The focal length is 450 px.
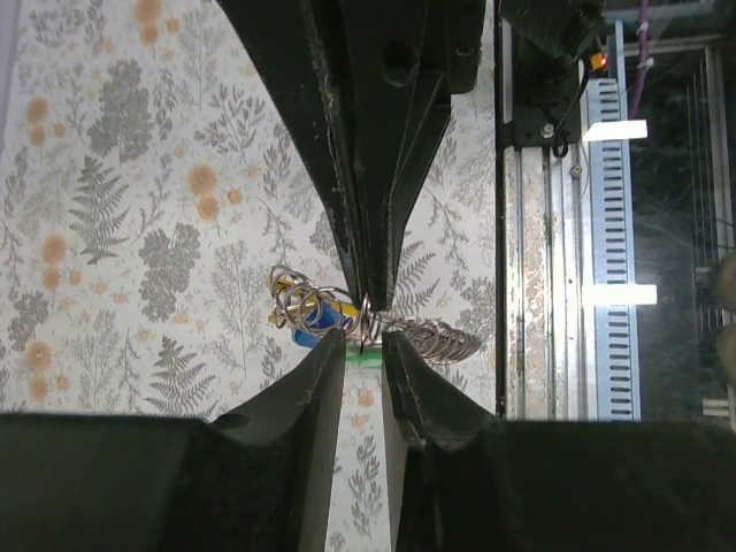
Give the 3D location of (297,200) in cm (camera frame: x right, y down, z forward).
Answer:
(-9.0, -9.9, 54.6)

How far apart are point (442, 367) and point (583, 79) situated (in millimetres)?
353

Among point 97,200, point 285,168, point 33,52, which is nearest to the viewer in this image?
point 285,168

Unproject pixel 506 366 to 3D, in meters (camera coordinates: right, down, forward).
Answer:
(0.144, 0.089, 0.475)

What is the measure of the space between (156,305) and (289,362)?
0.637ft

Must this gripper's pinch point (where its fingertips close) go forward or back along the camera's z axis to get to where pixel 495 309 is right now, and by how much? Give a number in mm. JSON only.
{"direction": "forward", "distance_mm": 334}

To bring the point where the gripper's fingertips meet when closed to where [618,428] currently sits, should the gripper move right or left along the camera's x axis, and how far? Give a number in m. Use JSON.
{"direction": "right", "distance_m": 0.022}

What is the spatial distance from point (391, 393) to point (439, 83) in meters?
0.100

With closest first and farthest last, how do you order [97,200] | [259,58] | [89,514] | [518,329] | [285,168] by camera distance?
[89,514] < [259,58] < [518,329] < [285,168] < [97,200]

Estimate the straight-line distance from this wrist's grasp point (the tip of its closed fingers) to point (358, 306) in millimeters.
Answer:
10

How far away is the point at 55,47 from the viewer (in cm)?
65.7

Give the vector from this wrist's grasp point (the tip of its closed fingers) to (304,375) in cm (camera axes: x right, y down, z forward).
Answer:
(-1.1, 0.2, -5.0)

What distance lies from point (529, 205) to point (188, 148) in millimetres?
437

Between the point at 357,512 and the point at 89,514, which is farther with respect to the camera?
the point at 357,512

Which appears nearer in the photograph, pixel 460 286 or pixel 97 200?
pixel 460 286

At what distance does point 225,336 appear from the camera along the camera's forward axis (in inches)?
21.36

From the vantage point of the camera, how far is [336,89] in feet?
0.361

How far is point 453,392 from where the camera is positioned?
9.0 centimetres

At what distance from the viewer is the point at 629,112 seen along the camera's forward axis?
480mm

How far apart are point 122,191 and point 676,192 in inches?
26.39

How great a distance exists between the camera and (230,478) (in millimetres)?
39

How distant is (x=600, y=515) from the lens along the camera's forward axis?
2.9cm

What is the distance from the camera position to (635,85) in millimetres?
483

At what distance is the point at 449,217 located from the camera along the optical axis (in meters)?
0.506

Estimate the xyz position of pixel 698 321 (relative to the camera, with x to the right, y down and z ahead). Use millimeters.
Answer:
(328, 39, 442)

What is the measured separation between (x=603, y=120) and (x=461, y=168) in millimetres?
160

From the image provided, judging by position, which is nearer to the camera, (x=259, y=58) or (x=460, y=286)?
(x=259, y=58)
